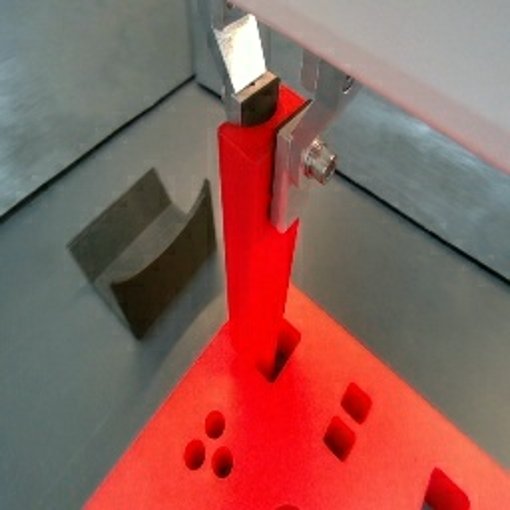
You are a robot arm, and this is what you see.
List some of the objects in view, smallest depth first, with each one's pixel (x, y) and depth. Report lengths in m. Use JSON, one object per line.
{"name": "red board with holes", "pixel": [283, 409], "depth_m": 0.229}
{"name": "dark gray curved block", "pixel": [144, 250], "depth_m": 0.357}

